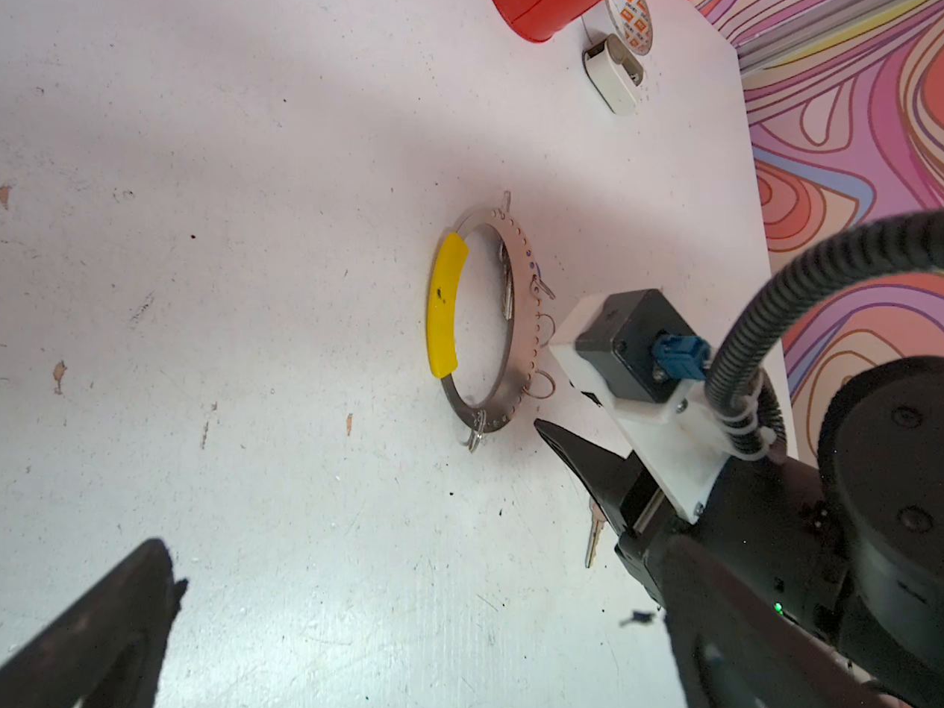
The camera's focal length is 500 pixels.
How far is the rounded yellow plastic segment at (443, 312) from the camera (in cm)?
28.6
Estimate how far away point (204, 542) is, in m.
0.203
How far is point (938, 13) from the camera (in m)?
0.641
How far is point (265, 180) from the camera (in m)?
0.244
